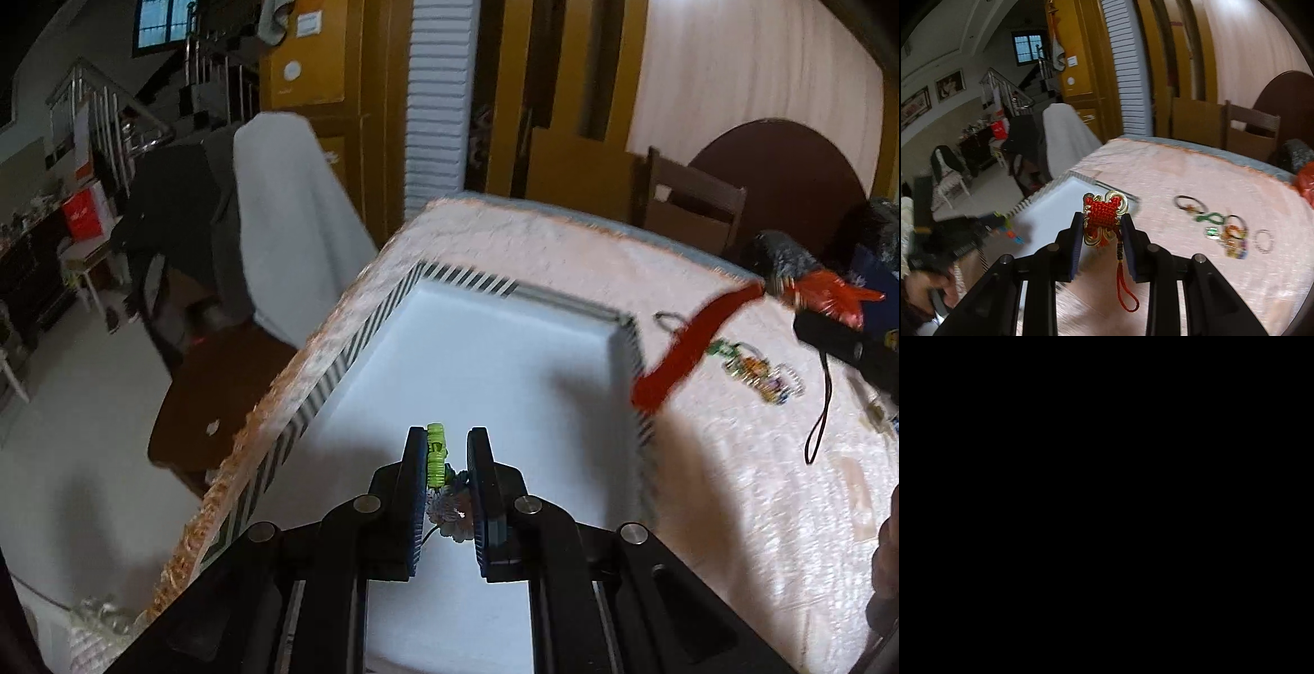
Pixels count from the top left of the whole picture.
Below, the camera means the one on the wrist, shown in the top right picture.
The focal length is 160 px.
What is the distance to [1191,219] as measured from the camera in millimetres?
279

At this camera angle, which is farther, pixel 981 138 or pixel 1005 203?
pixel 981 138

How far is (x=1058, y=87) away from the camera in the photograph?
121.25 inches

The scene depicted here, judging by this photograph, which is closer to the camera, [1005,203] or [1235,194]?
[1235,194]

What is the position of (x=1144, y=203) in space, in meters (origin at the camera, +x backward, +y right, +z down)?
(-0.346, 0.099, 0.060)

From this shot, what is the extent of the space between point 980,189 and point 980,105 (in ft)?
7.852

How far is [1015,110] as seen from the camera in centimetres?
175.6

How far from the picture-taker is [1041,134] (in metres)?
0.894

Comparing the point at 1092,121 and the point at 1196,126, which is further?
the point at 1092,121

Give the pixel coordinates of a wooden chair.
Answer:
[1252,131]

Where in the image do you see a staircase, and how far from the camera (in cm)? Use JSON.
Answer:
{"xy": [1014, 93], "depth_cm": 194.4}

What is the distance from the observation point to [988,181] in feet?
7.469

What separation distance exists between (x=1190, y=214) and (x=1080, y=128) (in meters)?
0.793

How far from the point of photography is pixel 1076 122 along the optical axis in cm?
89.5

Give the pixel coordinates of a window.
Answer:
(1027,49)

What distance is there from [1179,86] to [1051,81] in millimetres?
3210

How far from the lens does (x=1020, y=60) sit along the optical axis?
10.705 ft

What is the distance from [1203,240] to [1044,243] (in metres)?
0.313

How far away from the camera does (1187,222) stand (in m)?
0.276

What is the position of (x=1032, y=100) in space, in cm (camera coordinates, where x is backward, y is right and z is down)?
(-178.6, -90.6, -101.7)
